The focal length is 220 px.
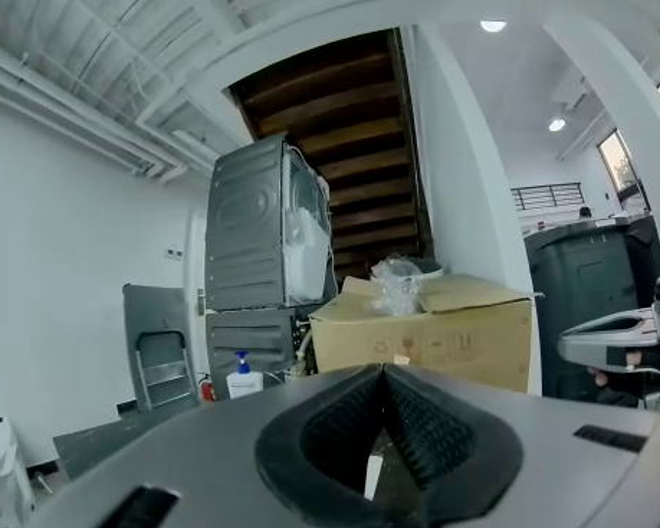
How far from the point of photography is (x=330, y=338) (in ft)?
1.662

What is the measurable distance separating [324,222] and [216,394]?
109.8 cm

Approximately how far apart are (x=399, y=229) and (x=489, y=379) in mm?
1900

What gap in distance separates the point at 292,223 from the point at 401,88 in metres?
1.227

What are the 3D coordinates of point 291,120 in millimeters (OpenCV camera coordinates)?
(-340, -1100, 1515)

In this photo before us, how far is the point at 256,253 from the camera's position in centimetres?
95.1

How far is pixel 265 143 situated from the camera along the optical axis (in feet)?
3.361

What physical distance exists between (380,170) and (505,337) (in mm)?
1638

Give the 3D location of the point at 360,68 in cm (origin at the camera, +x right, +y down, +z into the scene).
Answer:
(14.1, -133.6, 116.5)

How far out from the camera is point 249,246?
97.0cm

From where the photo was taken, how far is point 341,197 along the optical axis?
1959 millimetres

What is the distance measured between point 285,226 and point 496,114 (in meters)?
5.232

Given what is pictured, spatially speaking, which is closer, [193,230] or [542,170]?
[193,230]

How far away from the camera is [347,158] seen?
68.67 inches

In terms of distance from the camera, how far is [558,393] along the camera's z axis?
0.475m

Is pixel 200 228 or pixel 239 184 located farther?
pixel 200 228

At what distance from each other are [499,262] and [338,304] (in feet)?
1.821

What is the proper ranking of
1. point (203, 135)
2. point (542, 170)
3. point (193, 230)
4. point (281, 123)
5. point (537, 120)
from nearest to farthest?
point (281, 123) < point (203, 135) < point (193, 230) < point (537, 120) < point (542, 170)

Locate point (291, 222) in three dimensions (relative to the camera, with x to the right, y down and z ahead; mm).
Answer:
(-177, -186, 982)

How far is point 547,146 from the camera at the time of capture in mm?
3259

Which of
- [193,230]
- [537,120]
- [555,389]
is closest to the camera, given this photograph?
[555,389]

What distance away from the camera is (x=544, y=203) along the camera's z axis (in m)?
3.631

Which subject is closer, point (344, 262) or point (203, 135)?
point (203, 135)
